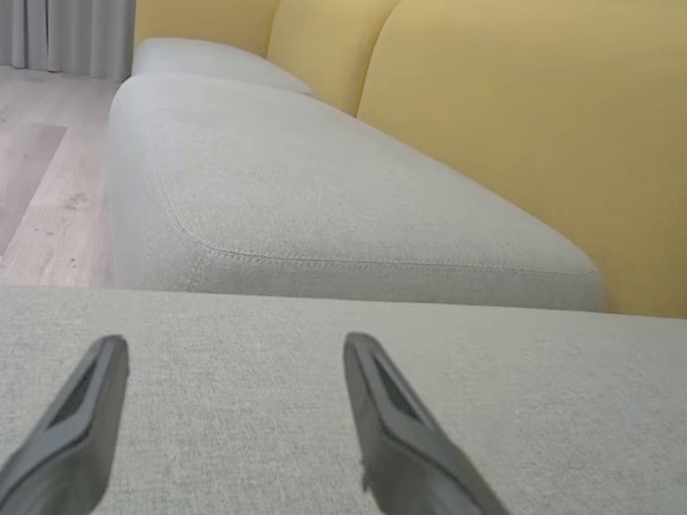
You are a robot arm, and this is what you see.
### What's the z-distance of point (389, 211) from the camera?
64.4 cm

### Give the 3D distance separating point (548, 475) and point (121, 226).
66.5 cm

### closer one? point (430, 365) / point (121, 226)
Point (430, 365)

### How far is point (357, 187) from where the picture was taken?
67.9 cm

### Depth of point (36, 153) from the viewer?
163.8 cm

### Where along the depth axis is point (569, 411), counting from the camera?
29.4 cm

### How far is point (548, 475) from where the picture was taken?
23.9 cm

